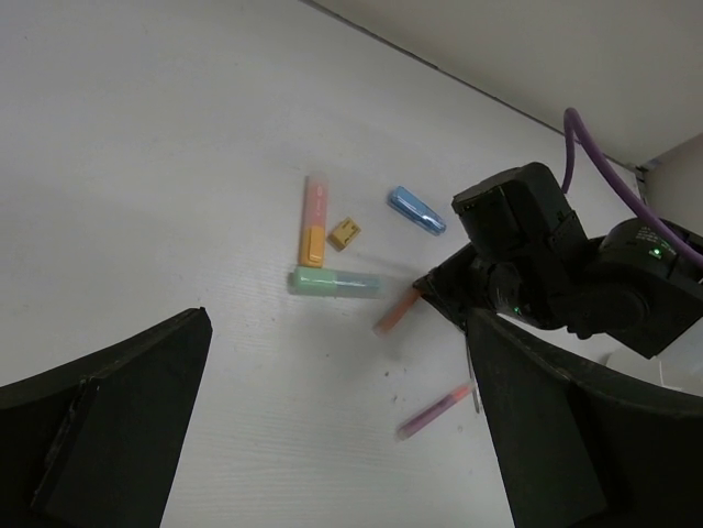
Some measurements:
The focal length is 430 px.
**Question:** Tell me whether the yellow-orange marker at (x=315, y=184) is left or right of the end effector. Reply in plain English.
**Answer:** Relative to the end effector, the yellow-orange marker at (x=315, y=184) falls on the left.

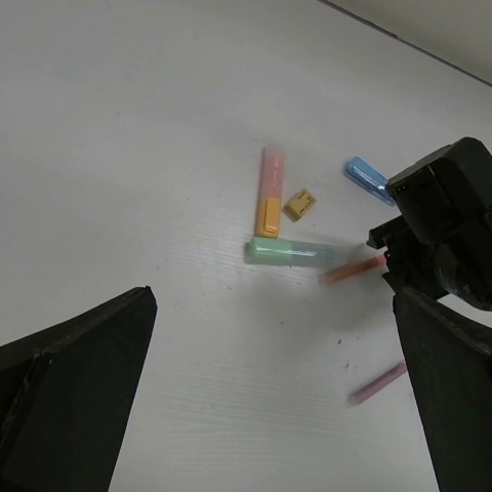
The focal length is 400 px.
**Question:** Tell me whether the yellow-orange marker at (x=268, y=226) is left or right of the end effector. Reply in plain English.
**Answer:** Relative to the end effector, the yellow-orange marker at (x=268, y=226) falls on the left.

